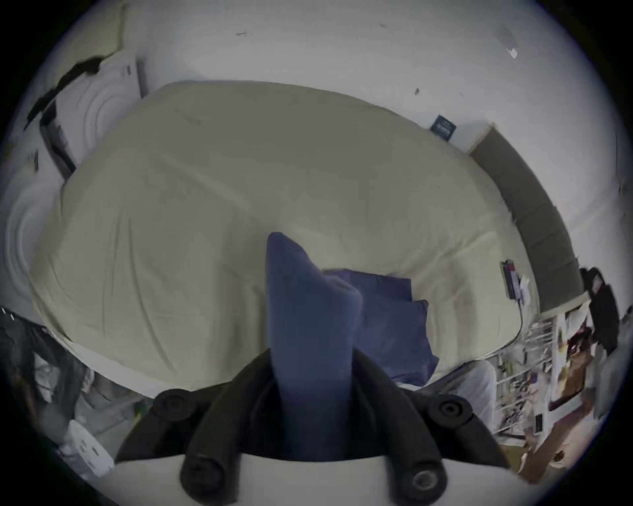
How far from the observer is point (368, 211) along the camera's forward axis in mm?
353

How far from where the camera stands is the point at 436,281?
0.320 metres

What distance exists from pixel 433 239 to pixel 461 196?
281 millimetres

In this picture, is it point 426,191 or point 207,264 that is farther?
point 426,191

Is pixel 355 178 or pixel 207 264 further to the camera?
pixel 355 178

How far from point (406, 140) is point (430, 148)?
0.125m

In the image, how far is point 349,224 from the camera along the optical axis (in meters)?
0.330

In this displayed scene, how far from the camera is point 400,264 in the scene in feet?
1.019

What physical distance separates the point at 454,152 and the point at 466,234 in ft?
1.724

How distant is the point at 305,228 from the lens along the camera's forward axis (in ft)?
1.021

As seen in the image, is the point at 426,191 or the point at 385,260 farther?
the point at 426,191

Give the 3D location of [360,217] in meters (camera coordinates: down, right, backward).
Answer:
(-0.069, 0.083, -0.343)

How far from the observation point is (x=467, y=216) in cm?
42.9

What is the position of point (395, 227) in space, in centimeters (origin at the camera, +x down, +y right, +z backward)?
(-5.2, 15.4, -34.7)

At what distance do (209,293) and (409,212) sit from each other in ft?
1.353

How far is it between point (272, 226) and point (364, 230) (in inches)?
6.40

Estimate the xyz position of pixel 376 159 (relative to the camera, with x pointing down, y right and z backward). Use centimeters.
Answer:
(-25.1, 15.8, -44.3)

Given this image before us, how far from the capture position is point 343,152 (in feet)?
1.405

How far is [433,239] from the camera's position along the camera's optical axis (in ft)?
1.168

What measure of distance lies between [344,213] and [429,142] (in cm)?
63.1

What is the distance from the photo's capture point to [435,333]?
279mm
